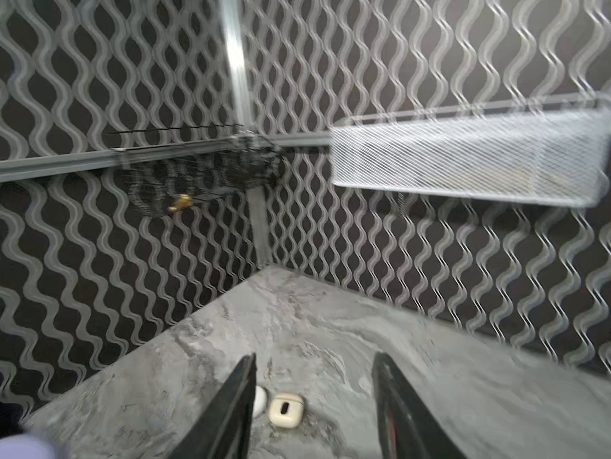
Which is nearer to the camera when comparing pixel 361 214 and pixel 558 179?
pixel 558 179

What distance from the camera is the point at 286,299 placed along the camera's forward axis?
71.3cm

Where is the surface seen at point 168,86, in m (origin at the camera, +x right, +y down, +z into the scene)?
(-0.326, -0.320, 0.618)

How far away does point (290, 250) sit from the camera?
0.881 meters

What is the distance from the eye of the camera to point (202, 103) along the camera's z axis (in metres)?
0.692

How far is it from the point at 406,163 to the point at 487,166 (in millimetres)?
118

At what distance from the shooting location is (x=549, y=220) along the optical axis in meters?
0.443

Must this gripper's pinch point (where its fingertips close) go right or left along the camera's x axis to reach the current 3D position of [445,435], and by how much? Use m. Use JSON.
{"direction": "right", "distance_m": 0.031}

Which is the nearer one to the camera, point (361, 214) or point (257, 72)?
point (361, 214)

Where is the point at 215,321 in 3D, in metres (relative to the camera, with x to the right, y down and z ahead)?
(-0.225, 0.215, 0.657)

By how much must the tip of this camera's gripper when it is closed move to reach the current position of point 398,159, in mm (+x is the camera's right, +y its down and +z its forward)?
(159, -161, 339)

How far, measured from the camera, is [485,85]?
0.443 m

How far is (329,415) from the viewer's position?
421 millimetres

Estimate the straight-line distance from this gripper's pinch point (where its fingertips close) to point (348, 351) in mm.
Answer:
482

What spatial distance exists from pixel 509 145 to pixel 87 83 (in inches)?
29.06

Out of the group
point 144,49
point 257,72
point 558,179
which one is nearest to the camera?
point 558,179

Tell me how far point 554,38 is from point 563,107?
10.0 centimetres

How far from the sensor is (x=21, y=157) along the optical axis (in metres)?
0.454

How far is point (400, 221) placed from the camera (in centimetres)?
61.6

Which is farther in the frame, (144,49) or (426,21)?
(144,49)

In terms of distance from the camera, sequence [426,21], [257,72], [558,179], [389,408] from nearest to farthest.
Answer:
[389,408] < [558,179] < [426,21] < [257,72]

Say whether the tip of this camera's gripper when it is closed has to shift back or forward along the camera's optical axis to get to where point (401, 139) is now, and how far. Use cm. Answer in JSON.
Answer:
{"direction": "forward", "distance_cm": 32.7}

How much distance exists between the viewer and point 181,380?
50.9 cm

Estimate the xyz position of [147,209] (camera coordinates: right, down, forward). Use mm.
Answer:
(-376, -45, 628)

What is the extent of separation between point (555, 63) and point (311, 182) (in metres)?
0.536

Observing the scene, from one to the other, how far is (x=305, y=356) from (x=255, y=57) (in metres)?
0.740

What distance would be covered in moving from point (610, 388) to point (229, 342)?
0.696m
